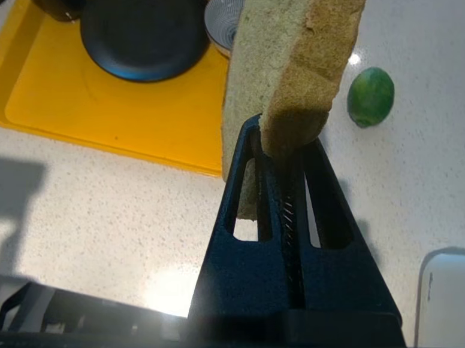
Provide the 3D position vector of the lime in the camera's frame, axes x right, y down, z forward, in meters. (0.185, -0.079, 0.533)
